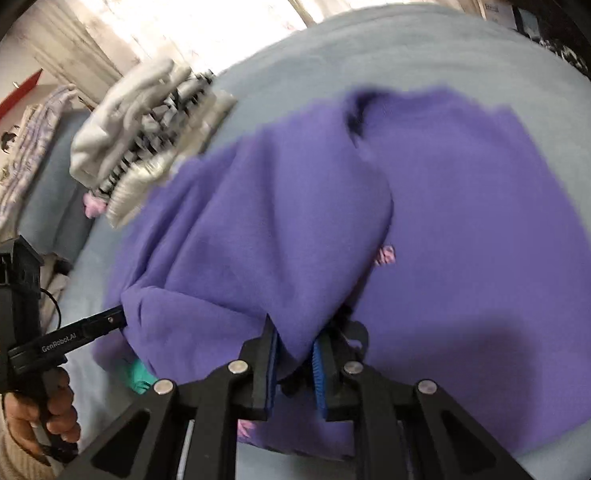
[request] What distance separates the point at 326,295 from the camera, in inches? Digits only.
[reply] 3.9
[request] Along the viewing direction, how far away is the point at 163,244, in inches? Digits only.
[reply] 7.6
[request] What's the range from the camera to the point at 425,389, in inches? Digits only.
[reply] 2.3
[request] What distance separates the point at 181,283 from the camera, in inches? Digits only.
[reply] 5.7
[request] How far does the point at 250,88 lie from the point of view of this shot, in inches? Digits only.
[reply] 19.6
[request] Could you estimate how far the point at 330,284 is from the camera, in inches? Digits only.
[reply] 3.9
